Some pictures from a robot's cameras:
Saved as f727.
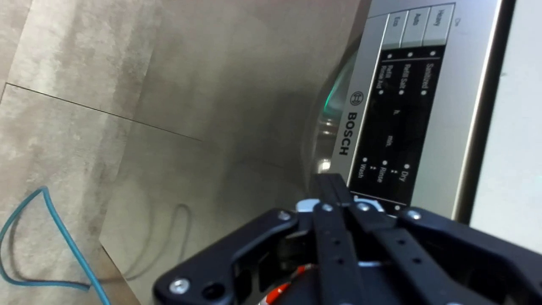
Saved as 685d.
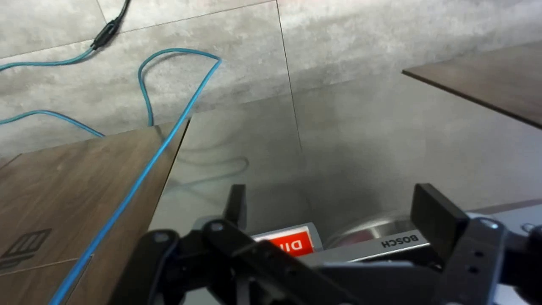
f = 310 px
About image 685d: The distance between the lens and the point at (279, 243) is 13.6 in.
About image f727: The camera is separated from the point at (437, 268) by 3.3 in.
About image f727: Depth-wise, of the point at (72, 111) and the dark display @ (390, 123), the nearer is the dark display @ (390, 123).
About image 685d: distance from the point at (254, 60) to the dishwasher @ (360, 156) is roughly 21.7 in
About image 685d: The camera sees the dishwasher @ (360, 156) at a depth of 19.6 in.
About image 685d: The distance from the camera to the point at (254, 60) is 36.5 in.
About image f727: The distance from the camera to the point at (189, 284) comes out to 3.4 in.
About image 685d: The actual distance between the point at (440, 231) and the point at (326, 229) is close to 9.2 in.
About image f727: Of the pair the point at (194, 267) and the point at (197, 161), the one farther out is the point at (197, 161).
